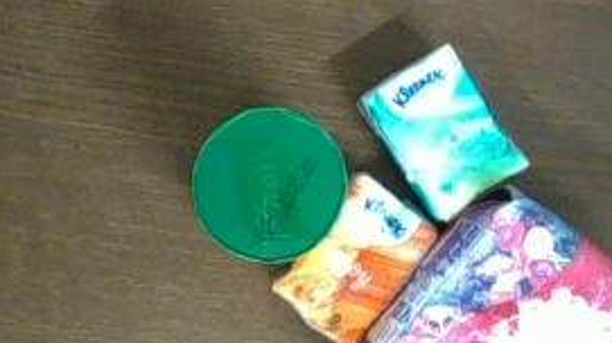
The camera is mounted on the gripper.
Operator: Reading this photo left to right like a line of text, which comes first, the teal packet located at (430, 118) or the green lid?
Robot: the green lid
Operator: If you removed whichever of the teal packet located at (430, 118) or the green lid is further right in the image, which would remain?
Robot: the green lid
